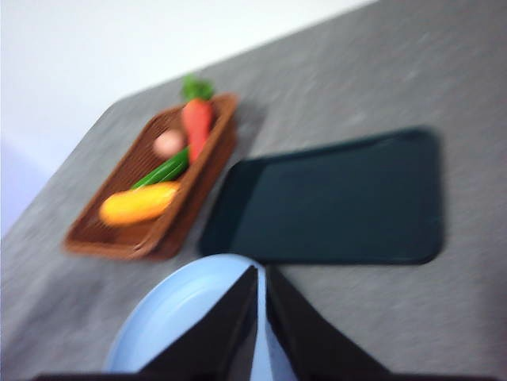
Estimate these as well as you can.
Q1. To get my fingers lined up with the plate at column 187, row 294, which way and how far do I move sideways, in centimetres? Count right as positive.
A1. -7.9

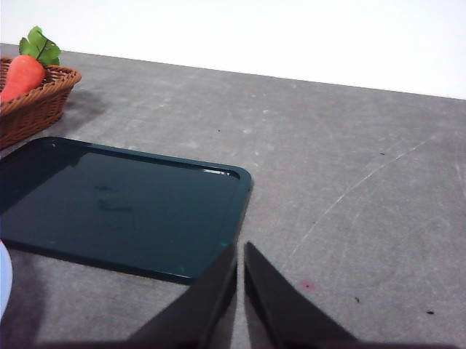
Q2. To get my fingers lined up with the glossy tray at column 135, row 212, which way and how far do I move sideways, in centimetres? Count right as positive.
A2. -9.7

